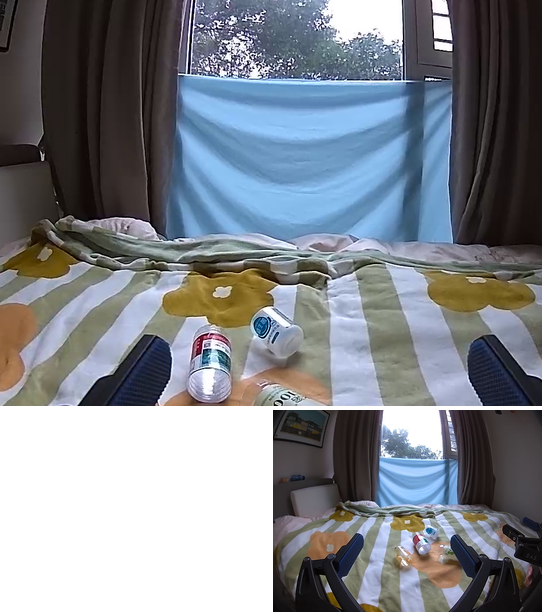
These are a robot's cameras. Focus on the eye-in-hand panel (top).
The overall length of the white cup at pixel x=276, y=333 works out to 9.0cm.
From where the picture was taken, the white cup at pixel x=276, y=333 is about 53.0cm away.
